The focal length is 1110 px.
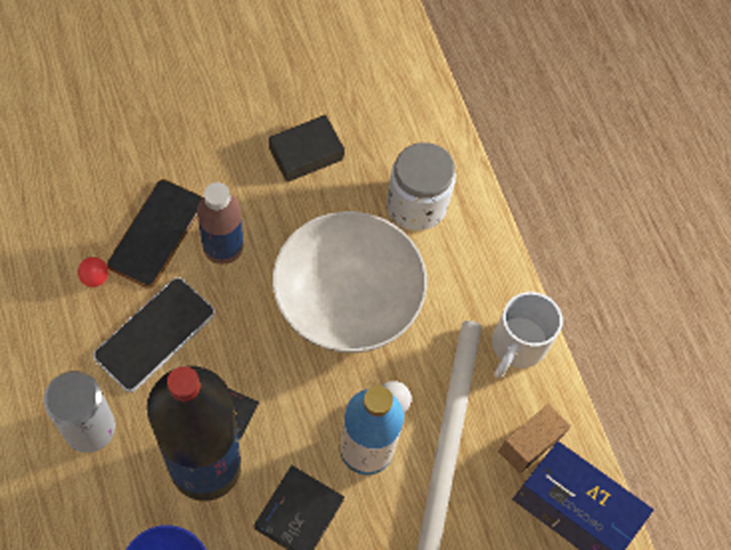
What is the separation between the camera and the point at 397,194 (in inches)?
55.41

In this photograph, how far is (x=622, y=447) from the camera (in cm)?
233.1

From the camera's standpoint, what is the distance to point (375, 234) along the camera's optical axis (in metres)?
1.43

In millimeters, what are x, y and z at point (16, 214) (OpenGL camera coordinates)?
(-465, 83, -1445)

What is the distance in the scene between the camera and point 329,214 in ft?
4.61

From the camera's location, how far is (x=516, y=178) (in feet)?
8.45

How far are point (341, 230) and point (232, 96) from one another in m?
0.27

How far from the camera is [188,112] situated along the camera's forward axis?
1526 millimetres

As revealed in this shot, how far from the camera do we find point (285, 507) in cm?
127.8

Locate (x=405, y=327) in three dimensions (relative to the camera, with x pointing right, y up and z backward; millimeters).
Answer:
(46, -63, -1349)

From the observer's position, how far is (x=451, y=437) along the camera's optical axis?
133.1 centimetres

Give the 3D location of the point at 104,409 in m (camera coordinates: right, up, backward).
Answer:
(-0.300, -0.155, -1.251)

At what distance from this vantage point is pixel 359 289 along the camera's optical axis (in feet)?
4.68

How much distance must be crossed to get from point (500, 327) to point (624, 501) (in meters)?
0.24
